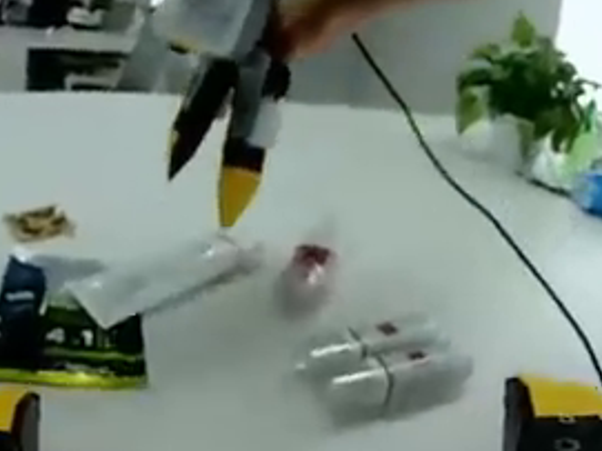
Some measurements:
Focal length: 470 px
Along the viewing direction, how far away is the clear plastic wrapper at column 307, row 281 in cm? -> About 38.4cm
